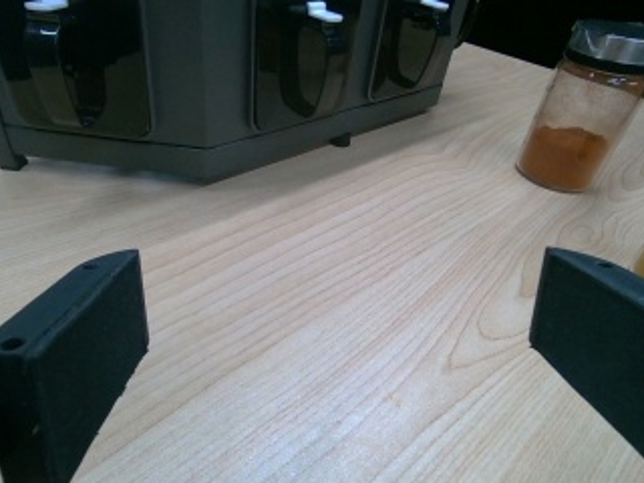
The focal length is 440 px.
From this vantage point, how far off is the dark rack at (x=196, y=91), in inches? 8.2
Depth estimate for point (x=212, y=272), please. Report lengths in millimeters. 193
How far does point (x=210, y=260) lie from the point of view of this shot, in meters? 0.199
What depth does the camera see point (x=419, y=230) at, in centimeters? 24.0
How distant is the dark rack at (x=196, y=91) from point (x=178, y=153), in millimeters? 37
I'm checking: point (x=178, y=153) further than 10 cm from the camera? yes
